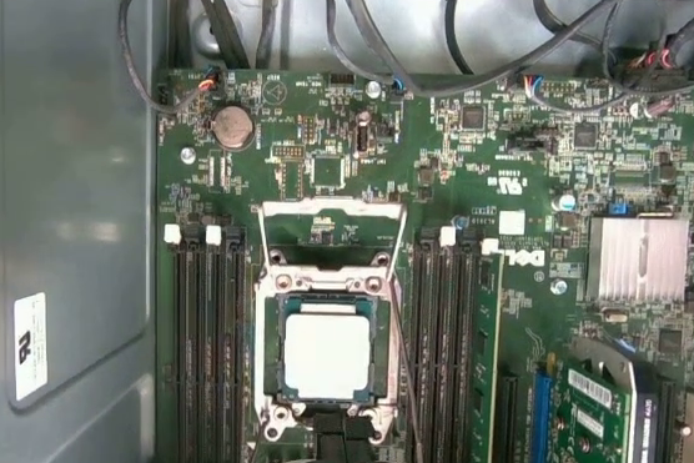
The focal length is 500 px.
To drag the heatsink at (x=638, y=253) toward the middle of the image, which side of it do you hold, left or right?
left
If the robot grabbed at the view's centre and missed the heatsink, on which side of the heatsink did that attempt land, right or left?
left
